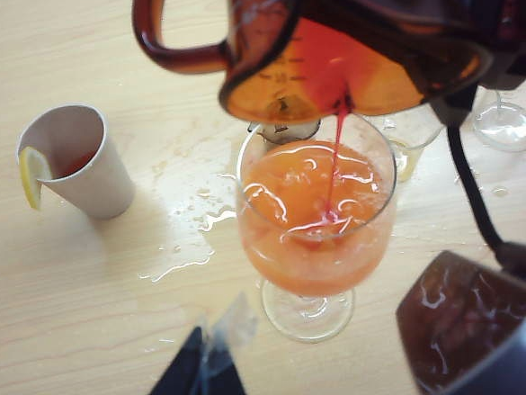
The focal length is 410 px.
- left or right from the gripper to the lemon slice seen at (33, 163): left
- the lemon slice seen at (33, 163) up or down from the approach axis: down
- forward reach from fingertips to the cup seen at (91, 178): 22.0 cm
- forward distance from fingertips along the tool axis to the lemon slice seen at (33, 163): 20.7 cm
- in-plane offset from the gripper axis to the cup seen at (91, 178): left by 11.6 cm, then down by 7.8 cm
